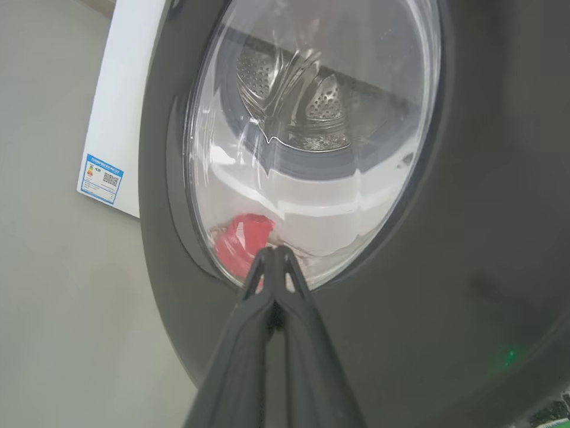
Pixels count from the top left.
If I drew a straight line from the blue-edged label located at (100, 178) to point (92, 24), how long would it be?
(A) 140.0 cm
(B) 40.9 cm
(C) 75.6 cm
C
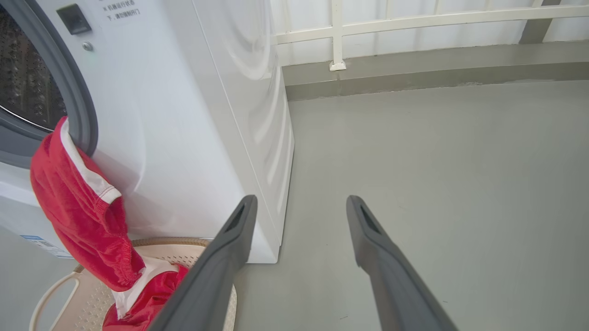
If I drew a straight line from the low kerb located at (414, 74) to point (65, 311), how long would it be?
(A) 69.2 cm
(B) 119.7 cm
B
